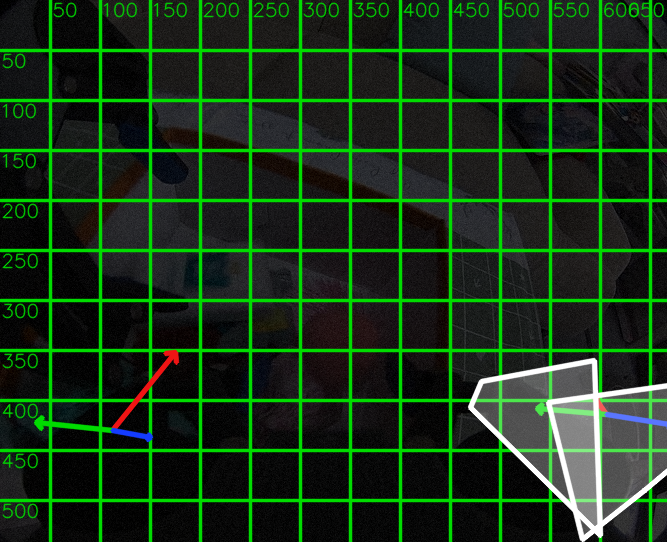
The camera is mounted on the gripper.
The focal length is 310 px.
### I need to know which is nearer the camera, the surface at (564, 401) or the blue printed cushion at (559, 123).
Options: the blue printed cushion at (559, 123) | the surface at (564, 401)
the blue printed cushion at (559, 123)

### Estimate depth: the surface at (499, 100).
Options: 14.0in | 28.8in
28.8in

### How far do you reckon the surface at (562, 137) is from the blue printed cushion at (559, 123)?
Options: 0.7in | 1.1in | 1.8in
1.8in

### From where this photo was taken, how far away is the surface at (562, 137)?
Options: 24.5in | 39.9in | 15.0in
24.5in

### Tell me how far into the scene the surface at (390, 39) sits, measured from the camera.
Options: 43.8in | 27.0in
27.0in

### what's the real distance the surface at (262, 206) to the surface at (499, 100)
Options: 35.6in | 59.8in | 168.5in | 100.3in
35.6in

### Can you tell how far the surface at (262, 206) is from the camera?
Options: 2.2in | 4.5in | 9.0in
9.0in

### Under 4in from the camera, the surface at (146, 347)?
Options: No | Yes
No

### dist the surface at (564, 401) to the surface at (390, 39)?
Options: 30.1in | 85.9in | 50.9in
50.9in

